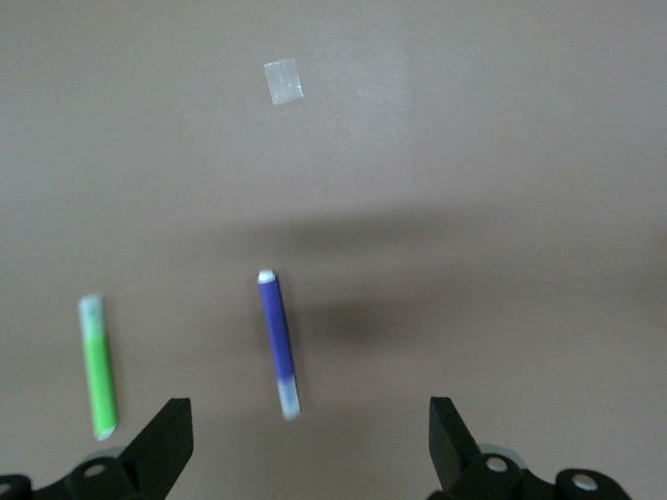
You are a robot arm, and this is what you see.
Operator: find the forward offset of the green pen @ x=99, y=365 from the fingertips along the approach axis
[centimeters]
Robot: around 18.6 cm
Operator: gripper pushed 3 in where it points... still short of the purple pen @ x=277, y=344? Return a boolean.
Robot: true
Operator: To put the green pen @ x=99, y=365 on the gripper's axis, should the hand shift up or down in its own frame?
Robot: down
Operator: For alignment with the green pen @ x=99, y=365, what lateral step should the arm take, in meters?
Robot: 0.200 m to the left
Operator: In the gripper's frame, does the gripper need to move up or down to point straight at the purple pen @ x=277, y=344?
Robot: down
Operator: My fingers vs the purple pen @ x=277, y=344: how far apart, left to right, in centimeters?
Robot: 4.0 cm to the left
